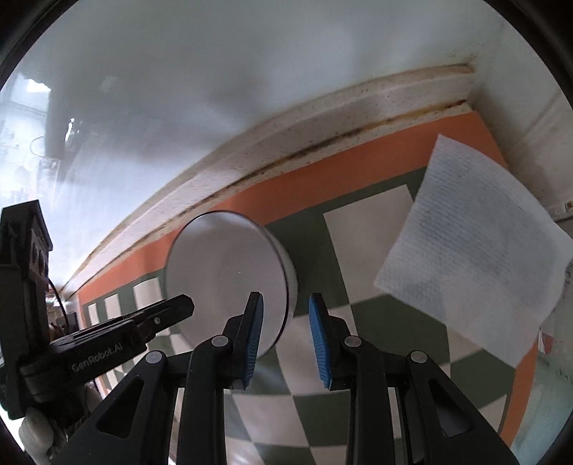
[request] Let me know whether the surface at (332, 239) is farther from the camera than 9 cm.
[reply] Yes
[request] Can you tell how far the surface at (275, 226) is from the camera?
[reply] About 18.9 cm
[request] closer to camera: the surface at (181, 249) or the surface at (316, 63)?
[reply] The surface at (316, 63)
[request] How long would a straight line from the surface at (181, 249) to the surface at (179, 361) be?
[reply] About 10.6 cm
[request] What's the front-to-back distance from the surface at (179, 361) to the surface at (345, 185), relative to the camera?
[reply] About 10.2 cm
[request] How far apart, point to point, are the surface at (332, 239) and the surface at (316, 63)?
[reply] About 13.1 cm
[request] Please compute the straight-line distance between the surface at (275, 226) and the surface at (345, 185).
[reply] About 6.8 cm
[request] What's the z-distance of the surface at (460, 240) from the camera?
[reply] About 12.7 cm
